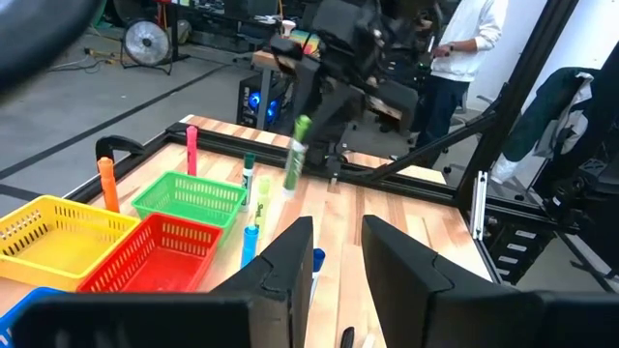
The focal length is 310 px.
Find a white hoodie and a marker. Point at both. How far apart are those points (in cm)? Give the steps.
White hoodie: at (456, 68), depth ~ 195.7 cm
Marker: at (103, 163), depth ~ 44.1 cm
Difference in the image plane ~ 138.1 cm
Depth difference = 195.7 - 44.1 = 151.6 cm
Distance = sqrt(difference in the image plane**2 + depth difference**2) = sqrt(138.1**2 + 151.6**2) = 205.1 cm
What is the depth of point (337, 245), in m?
0.56
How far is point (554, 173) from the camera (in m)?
2.28
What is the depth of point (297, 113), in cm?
34.9
